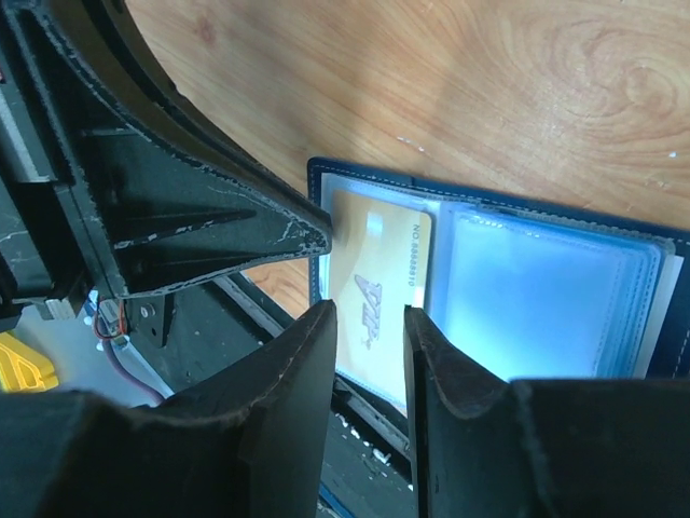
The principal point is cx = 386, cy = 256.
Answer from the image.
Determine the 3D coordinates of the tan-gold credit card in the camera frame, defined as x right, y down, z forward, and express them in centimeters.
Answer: (-0.1, -1.0, 18.7)
